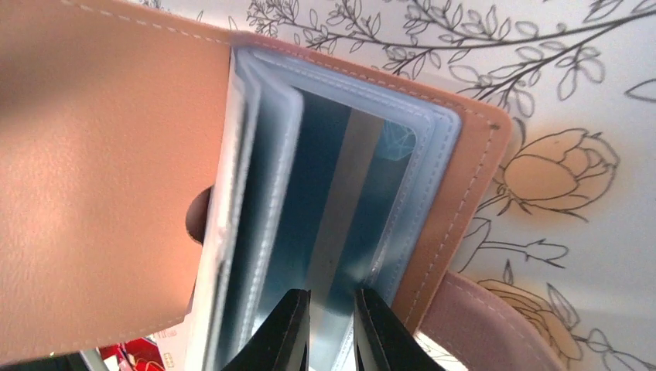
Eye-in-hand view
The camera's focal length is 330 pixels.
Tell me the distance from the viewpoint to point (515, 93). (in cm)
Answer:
6.9 centimetres
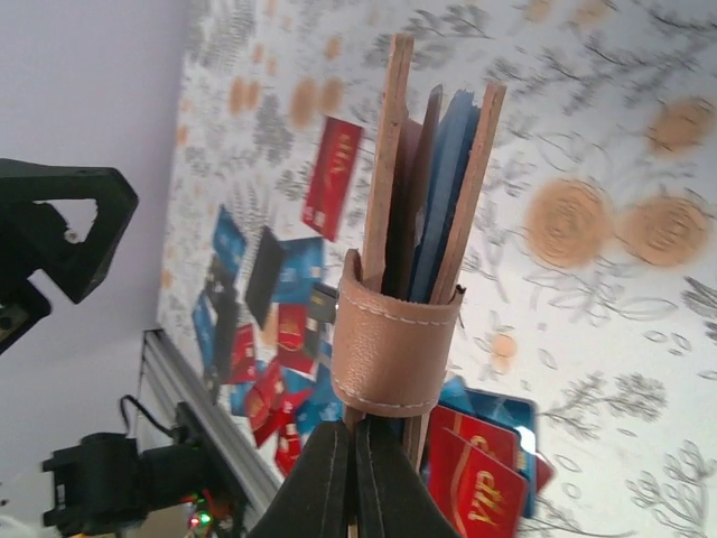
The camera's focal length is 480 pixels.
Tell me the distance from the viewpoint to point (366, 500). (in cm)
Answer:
6.4 centimetres
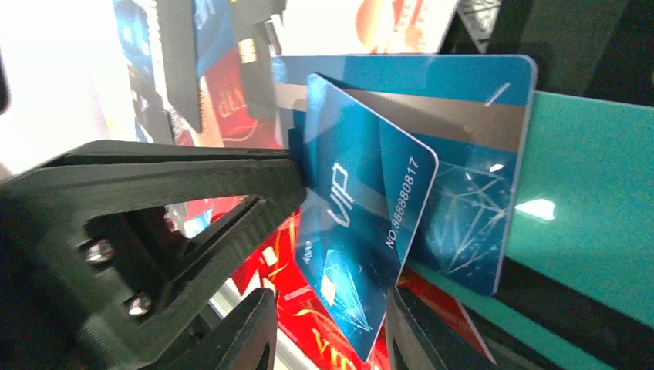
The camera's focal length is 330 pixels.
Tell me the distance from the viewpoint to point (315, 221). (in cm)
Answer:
12.0 centimetres
